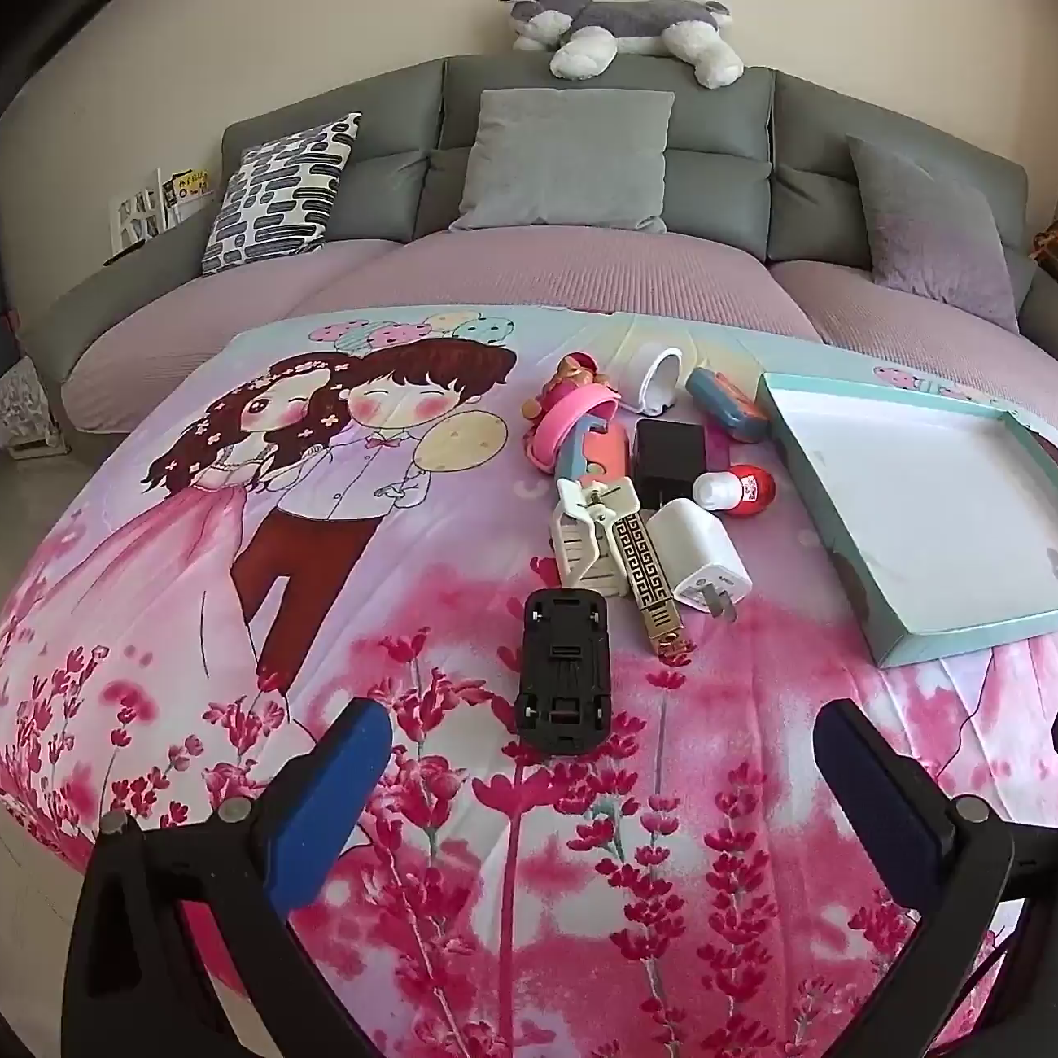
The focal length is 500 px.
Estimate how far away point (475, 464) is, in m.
0.302
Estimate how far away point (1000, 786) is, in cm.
16.2
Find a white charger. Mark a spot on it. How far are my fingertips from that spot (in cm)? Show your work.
Where the fingertips would meet: pixel (598, 690), depth: about 13.1 cm
White charger: pixel (703, 567), depth: about 21.1 cm
Forward = object depth - fingertip depth = 21.1 - 13.1 = 8.0 cm
Right of the fingertips: about 4.5 cm
Down from the fingertips: about -3.2 cm
Total distance = sqrt(forward^2 + right^2 + down^2) = sqrt(8.0^2 + 4.5^2 + (-3.2)^2) = 9.7 cm
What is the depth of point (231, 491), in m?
0.272
